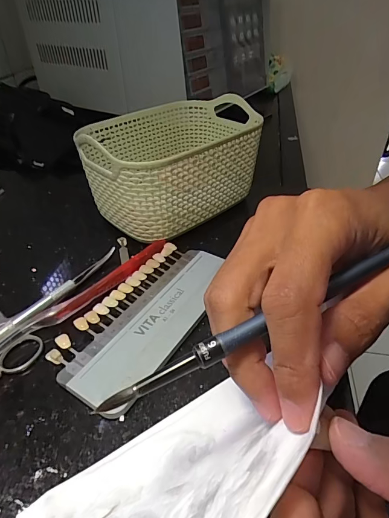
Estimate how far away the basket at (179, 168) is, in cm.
33.6
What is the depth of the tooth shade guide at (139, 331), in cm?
24.2
